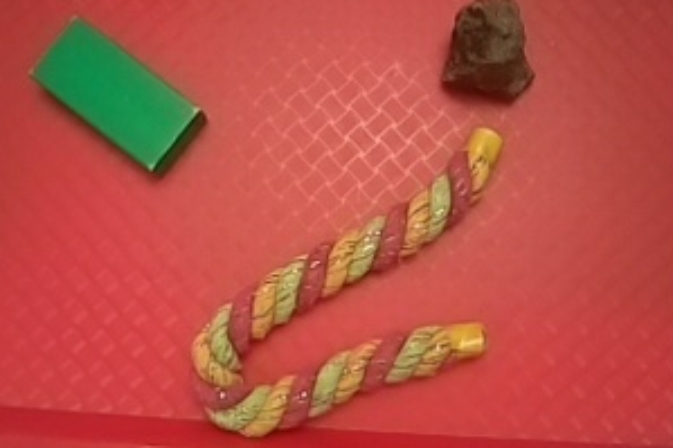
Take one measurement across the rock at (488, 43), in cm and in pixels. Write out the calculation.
Physical size ≈ 2.6 cm
Endpoints: (453, 35), (525, 52)
Size in the image = √((525 − 453)² + (52 − 35)²) = 74 px
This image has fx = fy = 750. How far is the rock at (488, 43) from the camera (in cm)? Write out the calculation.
Depth = focal length × physical size ÷ size in the image = 750 × 2.6 ÷ 74 = 26.4 cm
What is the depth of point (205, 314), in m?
0.277
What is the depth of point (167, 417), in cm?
27.4
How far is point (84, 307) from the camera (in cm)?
27.7
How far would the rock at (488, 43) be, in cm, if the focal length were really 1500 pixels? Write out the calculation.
Depth = focal length × physical size ÷ size in the image = 1500 × 2.6 ÷ 74 = 52.7 cm
